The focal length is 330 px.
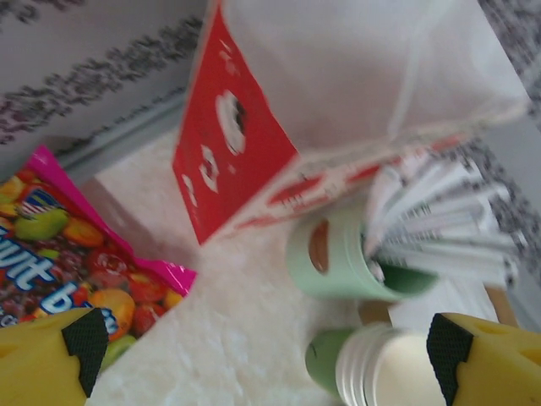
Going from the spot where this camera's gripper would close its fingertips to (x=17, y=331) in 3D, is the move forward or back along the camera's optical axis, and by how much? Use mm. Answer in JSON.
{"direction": "back", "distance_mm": 17}

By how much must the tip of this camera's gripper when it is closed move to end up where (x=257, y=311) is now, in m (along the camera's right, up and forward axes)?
(-0.010, -0.094, 0.310)

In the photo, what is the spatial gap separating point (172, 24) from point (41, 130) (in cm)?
17.4

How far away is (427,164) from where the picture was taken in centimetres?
28.2

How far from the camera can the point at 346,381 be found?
300 mm

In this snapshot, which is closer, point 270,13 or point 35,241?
point 270,13

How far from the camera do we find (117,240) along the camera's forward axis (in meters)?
0.333

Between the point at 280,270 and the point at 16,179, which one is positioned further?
the point at 280,270

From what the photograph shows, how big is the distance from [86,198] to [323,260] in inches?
10.52

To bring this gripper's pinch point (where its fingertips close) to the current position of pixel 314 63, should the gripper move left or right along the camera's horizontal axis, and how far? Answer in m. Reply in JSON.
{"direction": "right", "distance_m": 0.036}

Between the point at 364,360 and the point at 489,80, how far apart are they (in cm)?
24.5

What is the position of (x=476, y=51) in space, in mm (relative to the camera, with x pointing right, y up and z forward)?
(159, 116, 247)

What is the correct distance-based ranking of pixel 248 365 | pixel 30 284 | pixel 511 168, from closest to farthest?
pixel 30 284
pixel 248 365
pixel 511 168

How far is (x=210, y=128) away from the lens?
0.832 ft

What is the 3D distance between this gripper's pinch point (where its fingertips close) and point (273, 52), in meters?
0.184

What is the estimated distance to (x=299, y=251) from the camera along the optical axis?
0.397 meters

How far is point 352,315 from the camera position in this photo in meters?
0.448

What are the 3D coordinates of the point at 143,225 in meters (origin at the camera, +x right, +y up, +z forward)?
(-0.139, -0.022, 0.381)

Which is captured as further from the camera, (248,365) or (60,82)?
(248,365)

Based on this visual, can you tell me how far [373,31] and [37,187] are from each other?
1.107 ft

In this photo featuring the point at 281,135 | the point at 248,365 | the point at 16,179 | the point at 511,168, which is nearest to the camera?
the point at 281,135

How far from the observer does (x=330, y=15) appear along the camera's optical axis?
23.0cm

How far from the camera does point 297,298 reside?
1.397ft

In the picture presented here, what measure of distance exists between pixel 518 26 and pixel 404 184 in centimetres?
26.3

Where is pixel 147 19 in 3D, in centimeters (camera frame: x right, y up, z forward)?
(-10.9, 17.3, 30.6)

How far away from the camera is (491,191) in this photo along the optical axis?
0.971 ft

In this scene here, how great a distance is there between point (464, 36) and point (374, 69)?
68 mm
